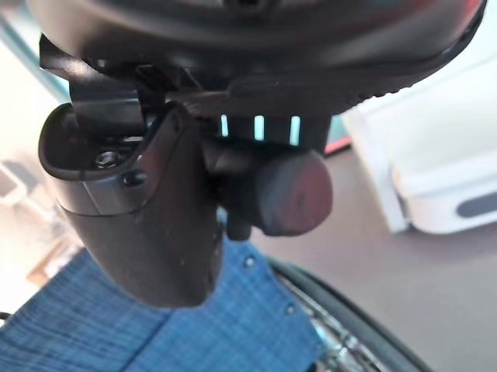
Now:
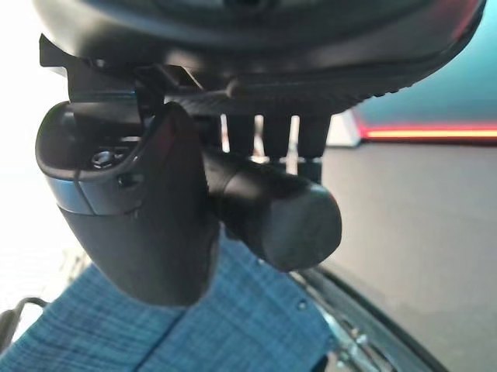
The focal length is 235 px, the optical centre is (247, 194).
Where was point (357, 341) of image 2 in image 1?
[347, 344]
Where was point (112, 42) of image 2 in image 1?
on the gripper
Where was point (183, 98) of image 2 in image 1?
on the gripper
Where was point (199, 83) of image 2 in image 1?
on the gripper
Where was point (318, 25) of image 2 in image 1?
on the gripper
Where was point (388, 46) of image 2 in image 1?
on the gripper
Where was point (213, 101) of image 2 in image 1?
on the gripper
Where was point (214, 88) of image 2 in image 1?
on the gripper
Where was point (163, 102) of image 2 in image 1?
on the gripper
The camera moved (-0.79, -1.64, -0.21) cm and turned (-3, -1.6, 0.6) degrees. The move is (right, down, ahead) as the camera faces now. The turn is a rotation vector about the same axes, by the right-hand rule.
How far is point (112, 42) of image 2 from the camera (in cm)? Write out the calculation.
Same point in image 1: it moves with the camera, so can't triangulate
Estimated depth ≈ 4.5 cm
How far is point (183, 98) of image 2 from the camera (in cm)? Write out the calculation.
Same point in image 1: it moves with the camera, so can't triangulate
Estimated depth ≈ 7.3 cm
